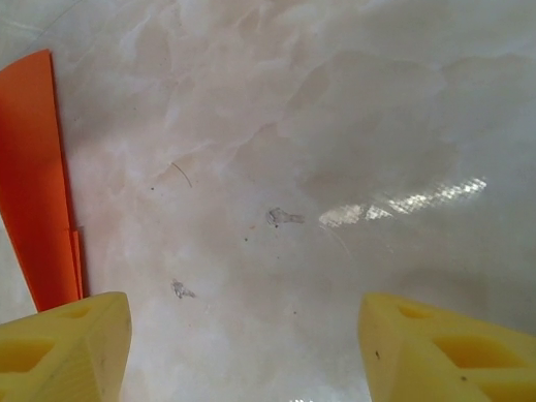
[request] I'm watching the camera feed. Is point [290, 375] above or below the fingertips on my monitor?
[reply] Point [290, 375] appears below the fingertips in the image.
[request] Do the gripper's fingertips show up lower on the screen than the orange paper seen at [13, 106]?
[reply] Yes.
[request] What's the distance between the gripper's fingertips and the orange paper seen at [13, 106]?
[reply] 20.0 cm from the fingertips.
